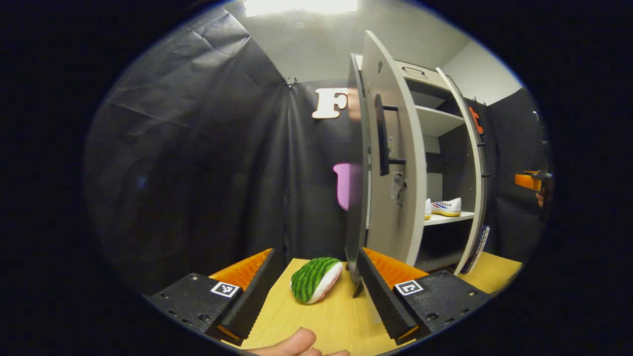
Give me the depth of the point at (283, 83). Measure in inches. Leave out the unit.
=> 34.2
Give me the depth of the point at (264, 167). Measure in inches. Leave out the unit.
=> 29.8
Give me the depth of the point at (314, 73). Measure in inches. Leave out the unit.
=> 39.3
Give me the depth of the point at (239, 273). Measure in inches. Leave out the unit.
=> 3.4
